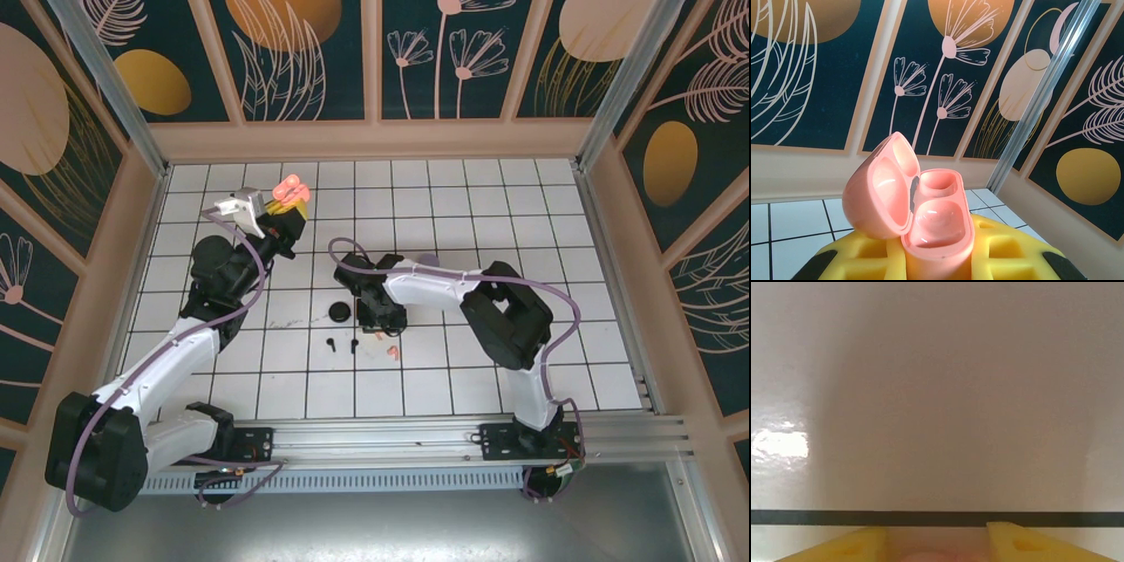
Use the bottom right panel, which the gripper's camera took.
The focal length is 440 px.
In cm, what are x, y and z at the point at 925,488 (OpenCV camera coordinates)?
(-0.2, 1.3, 8.9)

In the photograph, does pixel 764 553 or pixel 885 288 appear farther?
pixel 764 553

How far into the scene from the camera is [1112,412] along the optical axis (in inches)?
3.17

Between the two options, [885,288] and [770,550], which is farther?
[770,550]

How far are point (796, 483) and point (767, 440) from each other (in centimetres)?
1.1

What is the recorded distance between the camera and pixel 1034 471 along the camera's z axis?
8.7cm

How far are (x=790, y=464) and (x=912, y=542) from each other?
31mm

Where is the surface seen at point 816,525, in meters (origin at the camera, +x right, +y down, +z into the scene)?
(-0.026, 0.022, 0.094)

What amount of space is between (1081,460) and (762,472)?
63mm

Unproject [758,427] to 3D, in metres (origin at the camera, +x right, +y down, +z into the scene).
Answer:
(-0.034, 0.001, 0.083)

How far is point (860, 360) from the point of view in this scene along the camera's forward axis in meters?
0.08

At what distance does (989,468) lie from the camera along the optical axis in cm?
8.6

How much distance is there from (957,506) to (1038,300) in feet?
0.14

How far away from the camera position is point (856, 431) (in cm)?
8.3

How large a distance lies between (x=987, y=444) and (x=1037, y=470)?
0.037ft

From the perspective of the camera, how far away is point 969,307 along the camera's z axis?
7.2 centimetres

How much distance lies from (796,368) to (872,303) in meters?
0.02

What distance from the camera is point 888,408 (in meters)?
0.08

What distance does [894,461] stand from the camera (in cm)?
8.6

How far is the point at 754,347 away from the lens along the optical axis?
0.08 m

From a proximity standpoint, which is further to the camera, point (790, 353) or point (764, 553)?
point (764, 553)
